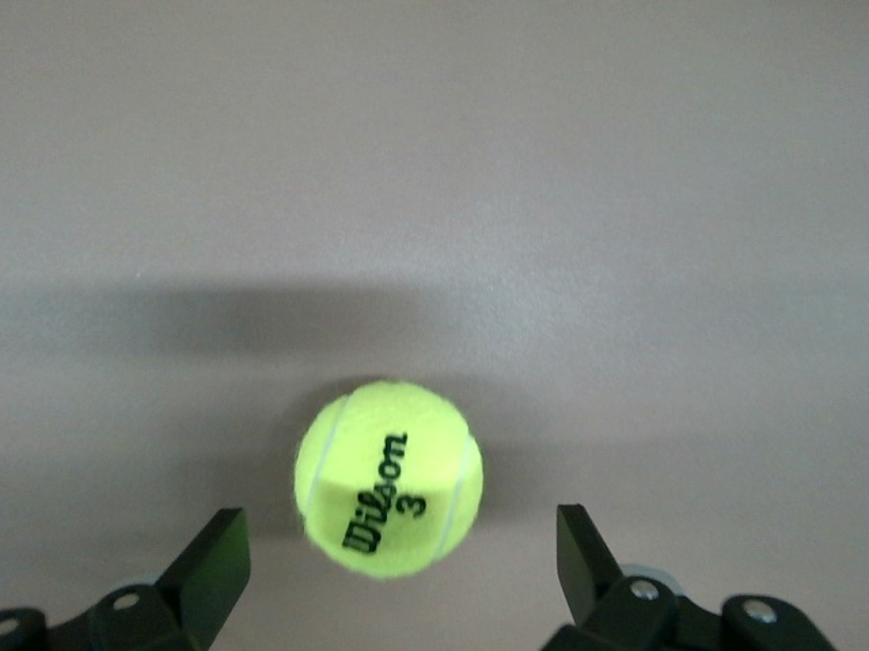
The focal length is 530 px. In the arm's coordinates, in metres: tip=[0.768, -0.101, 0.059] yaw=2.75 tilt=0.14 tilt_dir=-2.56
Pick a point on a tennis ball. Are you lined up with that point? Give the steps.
Tennis ball: at (390, 478)
Spot straight below the gripper: (403, 518)
Error right in the image ~ -0.003 m
Error up in the image ~ 0.014 m
Image right, in the arm's axes = (cos(yaw), sin(yaw)) = (cos(2.75), sin(2.75)) = (-0.924, 0.382)
Image up, in the arm's axes = (-sin(yaw), cos(yaw)) = (-0.382, -0.924)
Move = error right * image right + error up * image up = -0.003 * (-0.924, 0.382) + 0.014 * (-0.382, -0.924) = (-0.003, -0.014) m
Goal = tip + move = (0.768, -0.101) + (-0.003, -0.014) = (0.765, -0.115) m
Length of the move = sqrt((-0.003)**2 + (-0.014)**2) = 0.014 m
Lined up (within 0.02 m)? 0.014 < 0.02, so yes
